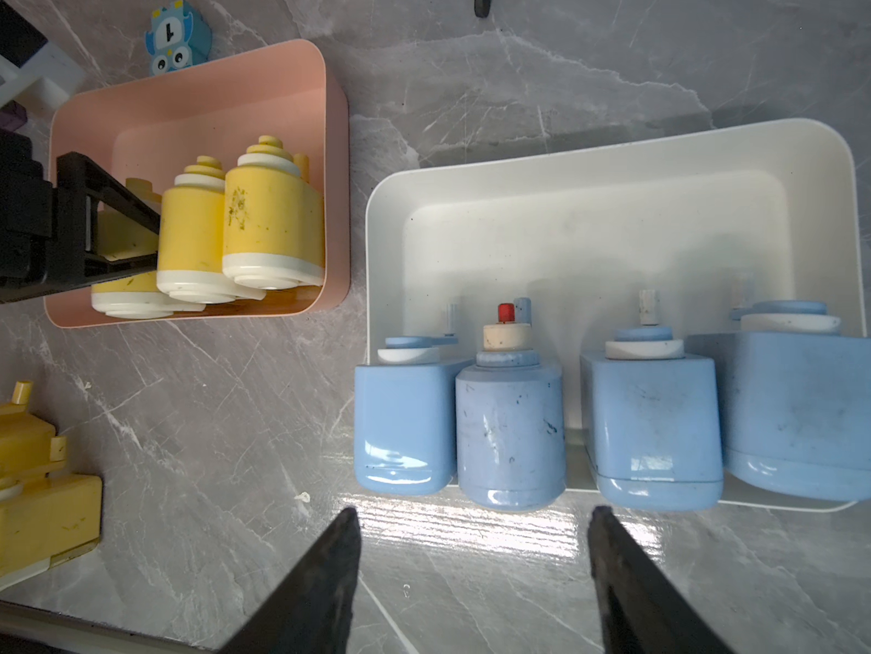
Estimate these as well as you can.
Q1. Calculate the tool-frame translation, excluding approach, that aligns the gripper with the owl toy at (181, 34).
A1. Move the gripper 26.0 cm left and 14.9 cm up.

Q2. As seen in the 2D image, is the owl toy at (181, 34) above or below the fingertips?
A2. In the 2D image, the owl toy at (181, 34) is above the fingertips.

